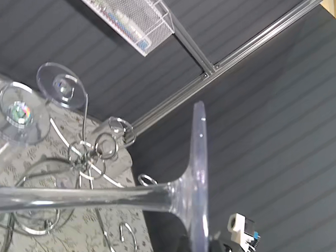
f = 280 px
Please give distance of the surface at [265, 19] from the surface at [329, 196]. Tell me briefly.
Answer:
Approximately 0.615 m.
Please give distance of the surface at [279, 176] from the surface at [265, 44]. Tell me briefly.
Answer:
Approximately 0.479 m.
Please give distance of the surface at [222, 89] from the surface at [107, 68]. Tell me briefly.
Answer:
Approximately 0.443 m.
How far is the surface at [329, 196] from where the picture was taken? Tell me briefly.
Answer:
Around 0.799 m.
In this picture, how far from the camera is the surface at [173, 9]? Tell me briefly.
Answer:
About 0.845 m from the camera.
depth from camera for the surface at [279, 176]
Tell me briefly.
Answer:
Somewhere near 0.889 m.
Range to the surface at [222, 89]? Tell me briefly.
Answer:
It's roughly 1.095 m from the lens.
